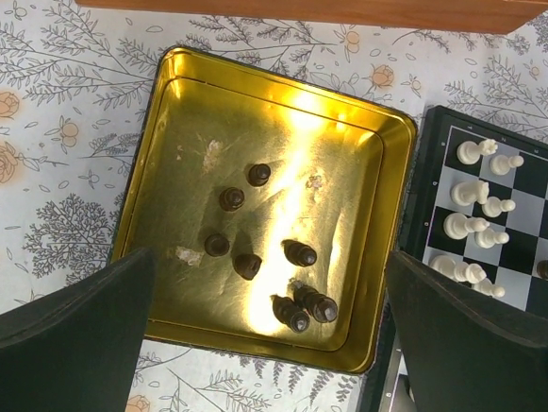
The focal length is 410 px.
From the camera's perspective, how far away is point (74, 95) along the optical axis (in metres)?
0.28

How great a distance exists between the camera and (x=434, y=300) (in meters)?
0.10

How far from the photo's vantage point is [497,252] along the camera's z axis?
12.21 inches

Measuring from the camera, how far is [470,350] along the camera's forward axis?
0.280ft

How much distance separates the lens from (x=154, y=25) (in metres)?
0.29

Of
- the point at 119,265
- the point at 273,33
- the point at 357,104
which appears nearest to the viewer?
the point at 119,265

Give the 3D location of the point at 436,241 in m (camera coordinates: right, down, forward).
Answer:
(0.121, 0.026, 0.300)

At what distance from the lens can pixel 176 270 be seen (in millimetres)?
276

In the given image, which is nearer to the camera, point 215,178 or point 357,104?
point 357,104

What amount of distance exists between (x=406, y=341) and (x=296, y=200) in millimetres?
177

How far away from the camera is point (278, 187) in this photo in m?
0.29

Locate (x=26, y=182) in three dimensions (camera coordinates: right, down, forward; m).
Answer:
(-0.163, -0.015, 0.267)

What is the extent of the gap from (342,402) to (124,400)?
0.720 feet

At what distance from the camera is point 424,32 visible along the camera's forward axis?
330 millimetres

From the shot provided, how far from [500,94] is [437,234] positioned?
141 mm

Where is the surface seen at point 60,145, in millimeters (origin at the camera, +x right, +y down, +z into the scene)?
(-143, -41, 272)

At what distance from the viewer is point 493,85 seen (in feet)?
1.11

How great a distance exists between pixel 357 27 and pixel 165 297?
249 mm

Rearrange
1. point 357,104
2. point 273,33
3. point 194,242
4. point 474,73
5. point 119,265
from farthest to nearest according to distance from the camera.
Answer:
point 474,73, point 273,33, point 194,242, point 357,104, point 119,265

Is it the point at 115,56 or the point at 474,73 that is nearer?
the point at 115,56

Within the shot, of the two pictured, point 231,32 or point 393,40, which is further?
point 393,40

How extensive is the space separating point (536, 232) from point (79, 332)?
0.34 meters

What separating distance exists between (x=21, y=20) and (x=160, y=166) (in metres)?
0.14
